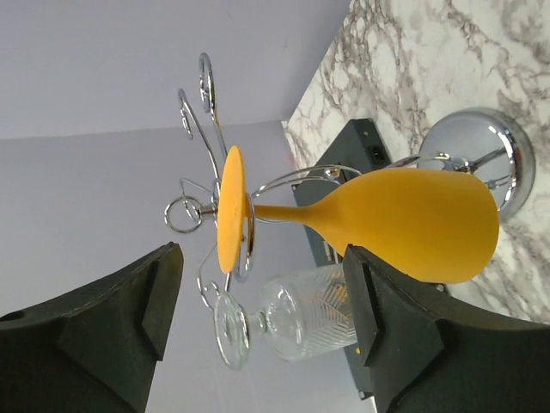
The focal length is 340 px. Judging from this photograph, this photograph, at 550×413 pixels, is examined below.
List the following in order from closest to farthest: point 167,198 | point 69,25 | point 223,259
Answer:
point 223,259 → point 69,25 → point 167,198

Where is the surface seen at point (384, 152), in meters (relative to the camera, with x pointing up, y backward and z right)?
(0.095, -0.549, 0.174)

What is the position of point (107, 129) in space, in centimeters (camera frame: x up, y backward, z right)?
(18.2, -75.2, -38.2)

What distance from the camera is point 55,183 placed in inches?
26.96

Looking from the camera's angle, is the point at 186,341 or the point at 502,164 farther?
the point at 186,341

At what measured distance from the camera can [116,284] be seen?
97 millimetres

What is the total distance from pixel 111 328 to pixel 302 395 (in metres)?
0.69

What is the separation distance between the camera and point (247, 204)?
0.562 ft

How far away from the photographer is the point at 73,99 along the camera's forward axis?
643 millimetres

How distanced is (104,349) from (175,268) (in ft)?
0.20

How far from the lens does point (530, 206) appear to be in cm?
36.4

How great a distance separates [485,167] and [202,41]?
20.05 inches

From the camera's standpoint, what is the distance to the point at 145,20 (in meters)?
0.54

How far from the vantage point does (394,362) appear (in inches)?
3.63

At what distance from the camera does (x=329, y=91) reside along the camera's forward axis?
2.236 ft

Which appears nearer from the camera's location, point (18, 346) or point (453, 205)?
point (18, 346)

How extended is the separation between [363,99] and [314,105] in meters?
0.17

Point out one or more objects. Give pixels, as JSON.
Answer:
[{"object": "wine glass rack", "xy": [471, 138]}, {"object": "orange wine glass", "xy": [404, 224]}]
